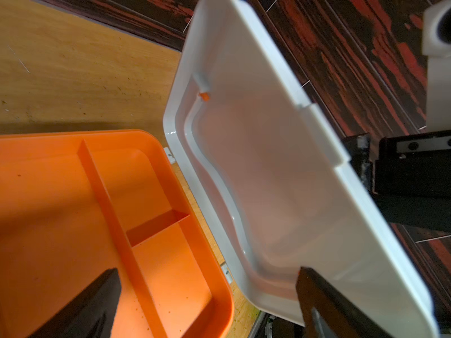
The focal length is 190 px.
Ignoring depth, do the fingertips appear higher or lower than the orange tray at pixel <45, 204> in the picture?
Lower
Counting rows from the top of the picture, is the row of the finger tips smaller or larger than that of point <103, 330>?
Smaller
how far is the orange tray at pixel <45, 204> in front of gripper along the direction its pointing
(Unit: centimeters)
5.9
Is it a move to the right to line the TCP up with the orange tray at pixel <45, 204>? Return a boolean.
False
